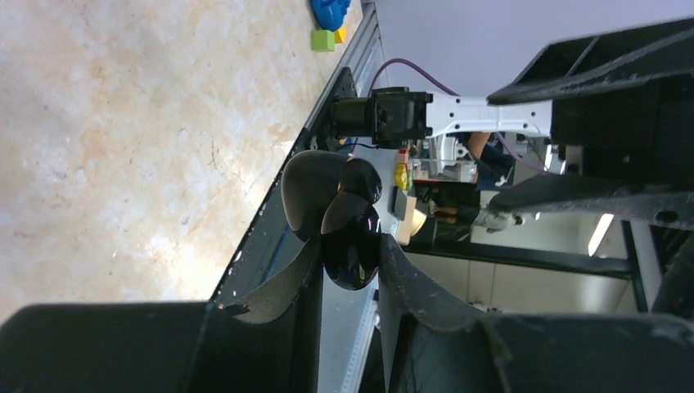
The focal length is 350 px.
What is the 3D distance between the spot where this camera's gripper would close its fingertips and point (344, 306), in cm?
56.9

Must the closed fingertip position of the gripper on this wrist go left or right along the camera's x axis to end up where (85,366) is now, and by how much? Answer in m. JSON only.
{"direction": "left", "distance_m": 0.023}

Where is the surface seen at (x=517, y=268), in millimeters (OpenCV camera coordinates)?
(2014, 884, 4302)

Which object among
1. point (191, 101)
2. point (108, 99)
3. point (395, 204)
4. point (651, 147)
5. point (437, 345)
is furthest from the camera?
point (395, 204)

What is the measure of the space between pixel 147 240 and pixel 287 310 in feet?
0.823

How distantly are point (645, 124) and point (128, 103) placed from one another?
0.323 m

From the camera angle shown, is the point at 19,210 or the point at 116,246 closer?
the point at 19,210

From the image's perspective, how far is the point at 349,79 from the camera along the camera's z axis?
611mm

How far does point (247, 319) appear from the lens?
6.5 centimetres

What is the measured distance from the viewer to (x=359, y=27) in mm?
661

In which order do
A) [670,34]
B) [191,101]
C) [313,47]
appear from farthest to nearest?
[313,47] > [191,101] > [670,34]

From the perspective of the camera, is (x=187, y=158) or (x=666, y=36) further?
(x=187, y=158)

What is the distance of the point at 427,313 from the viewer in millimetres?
74

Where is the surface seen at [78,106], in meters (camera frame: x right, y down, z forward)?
(-0.174, -0.057, 0.222)

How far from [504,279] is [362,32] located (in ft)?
14.121

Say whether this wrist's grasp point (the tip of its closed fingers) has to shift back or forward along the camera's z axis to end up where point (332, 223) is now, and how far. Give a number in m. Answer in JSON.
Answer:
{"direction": "back", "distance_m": 0.024}

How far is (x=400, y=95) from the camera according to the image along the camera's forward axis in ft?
1.609

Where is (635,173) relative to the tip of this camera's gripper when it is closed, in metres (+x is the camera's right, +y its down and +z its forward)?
(0.155, -0.032, 0.042)

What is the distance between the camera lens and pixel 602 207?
0.168m

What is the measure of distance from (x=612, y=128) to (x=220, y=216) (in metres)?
0.322

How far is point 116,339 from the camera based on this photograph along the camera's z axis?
3.2 cm

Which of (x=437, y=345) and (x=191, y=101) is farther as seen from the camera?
(x=191, y=101)

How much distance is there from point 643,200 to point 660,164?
1.26 inches

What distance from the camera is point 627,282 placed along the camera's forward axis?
406.2 centimetres

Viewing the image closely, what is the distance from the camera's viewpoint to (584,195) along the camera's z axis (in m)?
0.170

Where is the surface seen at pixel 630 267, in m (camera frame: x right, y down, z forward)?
(3.274, 0.833, 4.120)

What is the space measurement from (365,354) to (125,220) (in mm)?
706
